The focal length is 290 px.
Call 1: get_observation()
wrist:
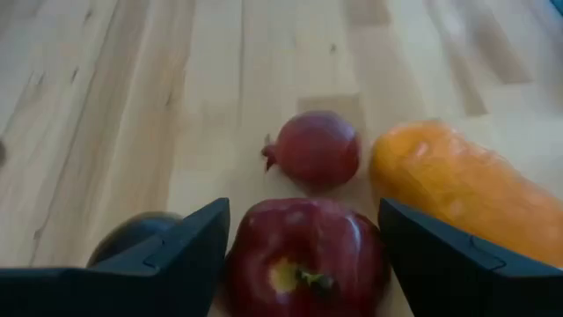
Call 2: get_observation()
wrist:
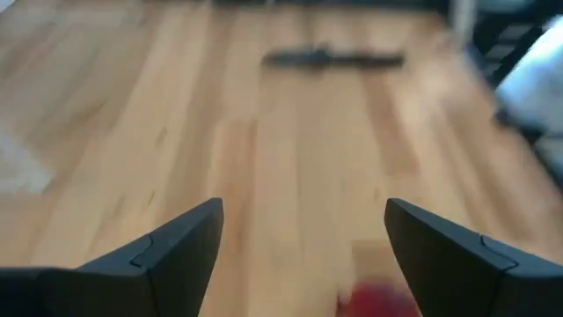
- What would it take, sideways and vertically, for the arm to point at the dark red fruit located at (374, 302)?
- right by 2.4 inches, then down by 4.9 inches
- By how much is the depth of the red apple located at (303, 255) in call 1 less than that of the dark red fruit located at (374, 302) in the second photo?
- 5.2 inches
